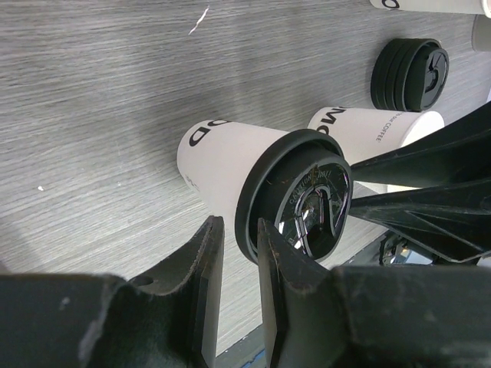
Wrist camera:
<question>How far left or right of the fingertips is the paper cup at (x=367, y=133), in cm? Use signs: + is right.</question>
<answer>11.2</answer>
<question>how far do I still have to push forward to be even with the paper cup at (x=367, y=133)
I need it in cm.</question>
<answer>12.4</answer>
